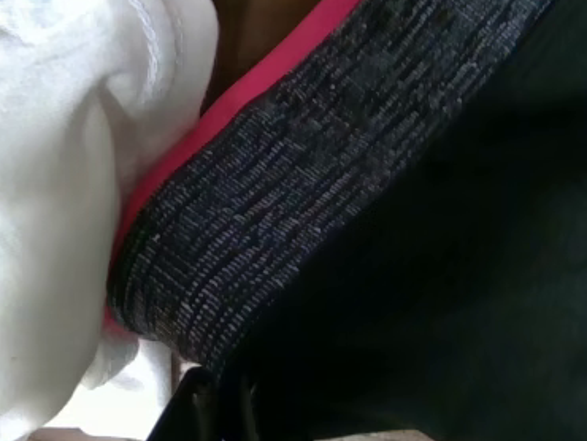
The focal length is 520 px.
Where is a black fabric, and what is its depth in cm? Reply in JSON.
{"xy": [314, 148], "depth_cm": 12.9}
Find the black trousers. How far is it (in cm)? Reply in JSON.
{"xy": [505, 321], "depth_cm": 15.8}
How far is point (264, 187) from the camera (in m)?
0.127
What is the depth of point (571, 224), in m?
0.154
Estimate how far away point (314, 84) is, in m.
0.128
